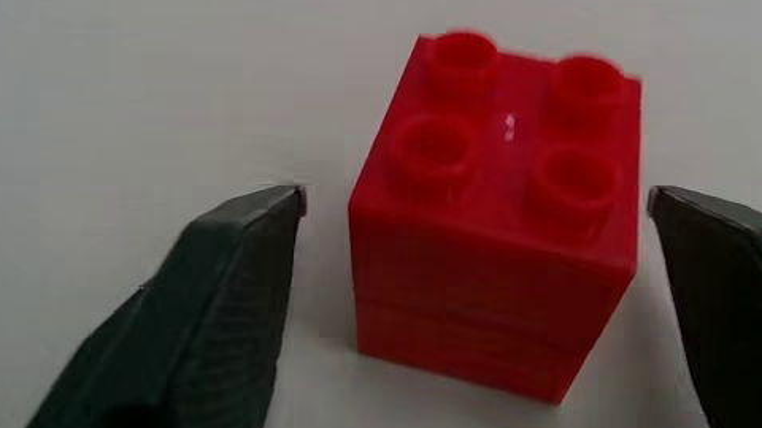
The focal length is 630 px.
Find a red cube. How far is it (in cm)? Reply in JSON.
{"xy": [494, 200], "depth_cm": 7.7}
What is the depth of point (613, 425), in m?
0.09
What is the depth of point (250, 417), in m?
0.07
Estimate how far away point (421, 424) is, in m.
0.09
